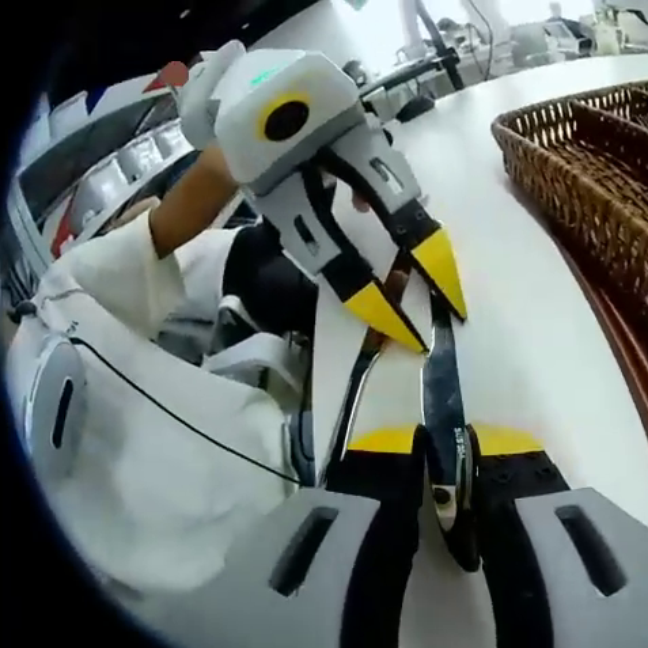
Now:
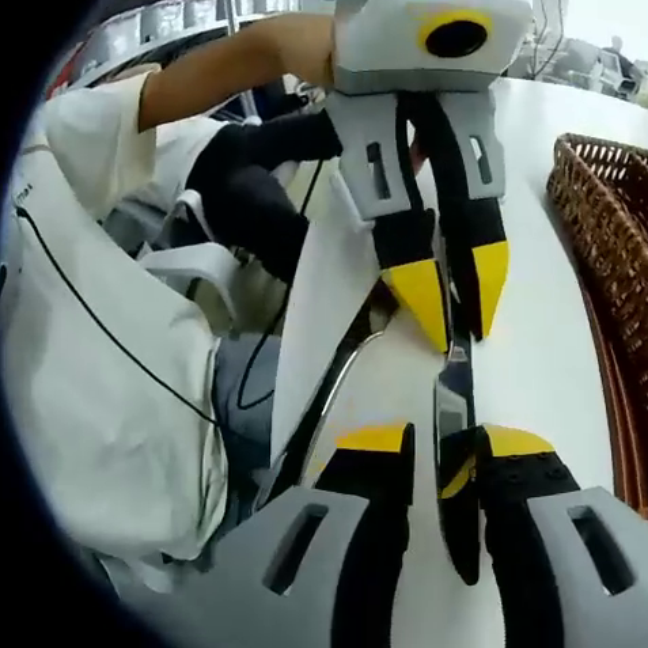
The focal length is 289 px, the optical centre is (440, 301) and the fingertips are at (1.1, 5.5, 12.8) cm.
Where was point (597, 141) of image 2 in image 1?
[531, 108]
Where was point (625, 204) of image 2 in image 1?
[589, 153]
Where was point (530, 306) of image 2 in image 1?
[509, 281]
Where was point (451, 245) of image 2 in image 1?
[403, 256]
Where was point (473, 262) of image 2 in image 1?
[419, 262]
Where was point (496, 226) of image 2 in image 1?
[424, 223]
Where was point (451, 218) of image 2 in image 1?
[395, 235]
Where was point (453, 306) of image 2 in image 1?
[432, 302]
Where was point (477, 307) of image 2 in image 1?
[443, 295]
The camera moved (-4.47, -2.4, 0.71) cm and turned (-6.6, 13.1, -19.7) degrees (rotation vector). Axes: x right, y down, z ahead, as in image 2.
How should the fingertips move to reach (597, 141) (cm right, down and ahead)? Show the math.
Same point in image 1: (531, 108)
Lens distortion: too large to triangulate
Estimated depth: about 19.2 cm
Right of the camera: about 13.4 cm
Down from the camera: about -13.6 cm
From the fingertips = (right, down, depth) - fingertips = (13.4, -13.6, 19.2) - (1.1, 5.5, 12.8) = (12.3, -19.1, 6.4) cm
If I closed now, would that point be between the fingertips? no
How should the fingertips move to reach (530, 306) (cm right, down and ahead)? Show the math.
Same point in image 1: (509, 281)
Lens distortion: small
Without the rotation = (509, 281) rotated by (6.6, -13.1, 19.7) degrees = (451, 262)
Disparity in x = 451 - 530 = -79 px
Pixels from centre = 451 - 440 = 11 px
Depth = (focal length * move right - pixels from centre * move ahead) / disparity = (289 * (-4.47) - 11 * 0.71) / (-79) = (-1291.83 - 7.81) / (-79) = -1299.64 / (-79) = 16.5 cm
Right of the camera: about 5.3 cm
Down from the camera: about 0.3 cm
From the fingertips = (right, down, depth) - fingertips = (5.3, 0.3, 16.5) - (1.1, 5.5, 12.8) = (4.2, -5.2, 3.7) cm
If I closed now, would that point be between the fingertips? no
